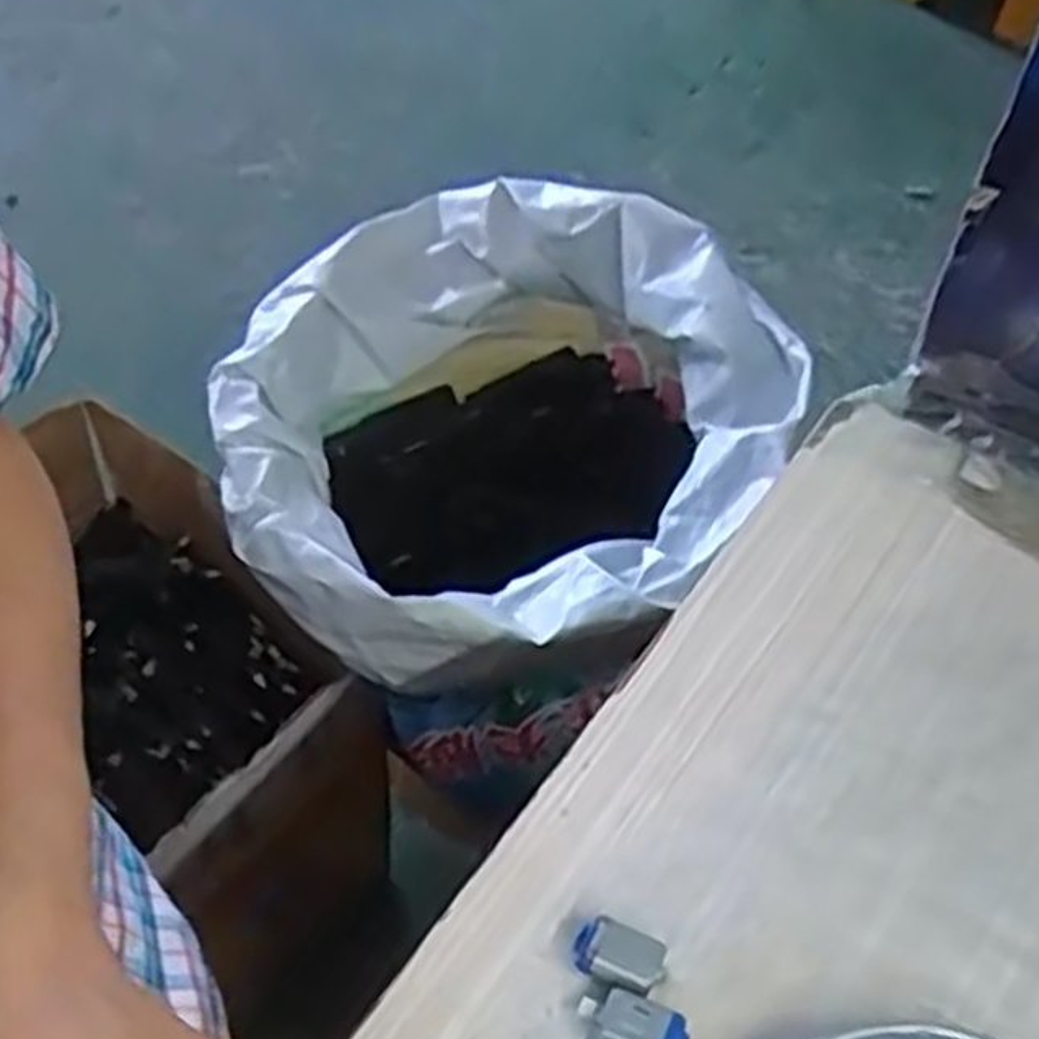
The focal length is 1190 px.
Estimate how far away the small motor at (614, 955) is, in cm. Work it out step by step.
Edges: (575, 936), (665, 976)
Actual size: about 3.2 cm
Size in the image = sqrt((665 - 575)^2 + (976 - 936)^2) = 98 px
Depth = focal length * actual size / size in the image = 1190 * 3.2 / 98 = 38.9 cm
